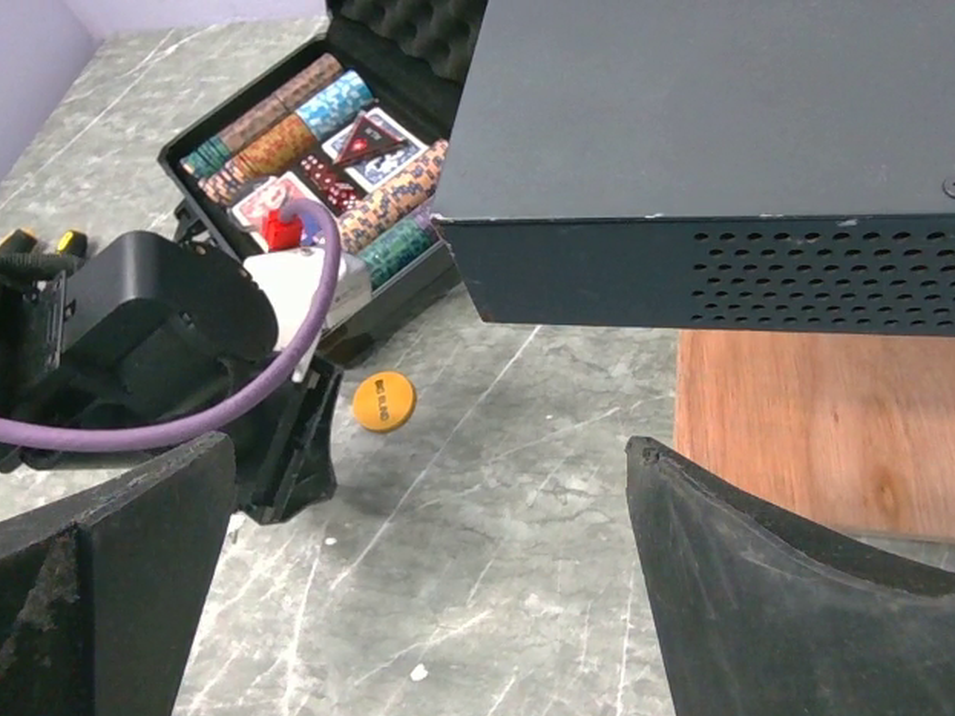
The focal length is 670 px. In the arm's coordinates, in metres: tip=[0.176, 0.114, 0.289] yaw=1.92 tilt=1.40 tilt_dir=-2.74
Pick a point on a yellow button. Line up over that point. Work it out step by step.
Yellow button: at (383, 394)
Where the gripper would land: (583, 629)
Offset right in the image ≈ -0.130 m
Offset up in the image ≈ 0.169 m
Image right, in the arm's axes = (cos(yaw), sin(yaw)) = (cos(1.92), sin(1.92)) = (-0.342, 0.940)
Image up, in the arm's axes = (-sin(yaw), cos(yaw)) = (-0.940, -0.342)
Move = offset right × image right + offset up × image up = -0.130 × (-0.342, 0.940) + 0.169 × (-0.940, -0.342) = (-0.114, -0.180) m
New position = tip + move = (0.176, 0.114) + (-0.114, -0.180) = (0.062, -0.066) m
Distance to move = √((-0.114)² + (-0.180)²) = 0.213 m
Lined up to begin with (within 0.02 m)? 0.213 ≥ 0.02, so no
